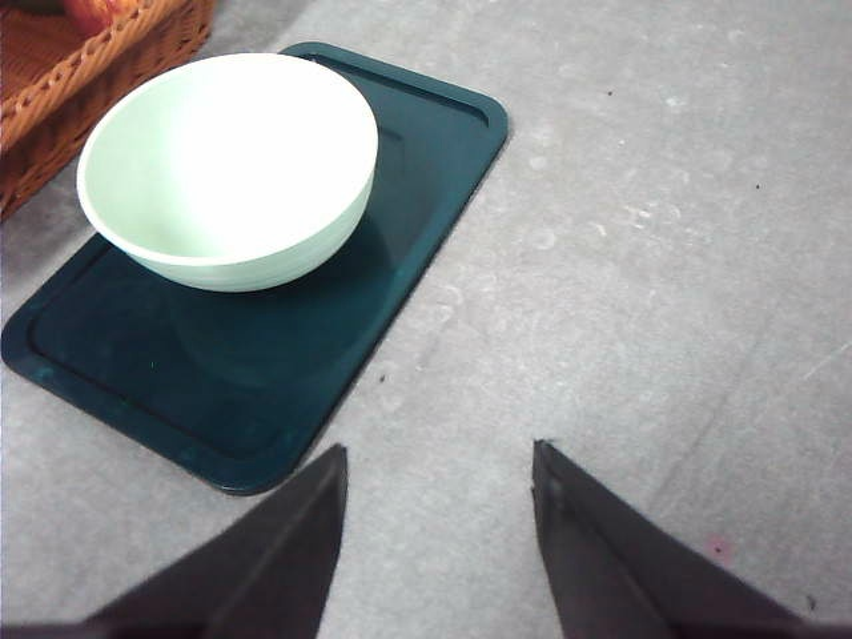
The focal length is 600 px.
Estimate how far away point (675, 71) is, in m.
0.39
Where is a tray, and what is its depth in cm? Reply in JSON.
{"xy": [226, 382], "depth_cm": 27.8}
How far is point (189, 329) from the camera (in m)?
0.29
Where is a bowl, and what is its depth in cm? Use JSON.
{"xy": [226, 173], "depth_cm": 31.8}
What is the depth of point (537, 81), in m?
0.39
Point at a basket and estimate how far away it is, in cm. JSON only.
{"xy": [63, 79], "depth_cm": 30.6}
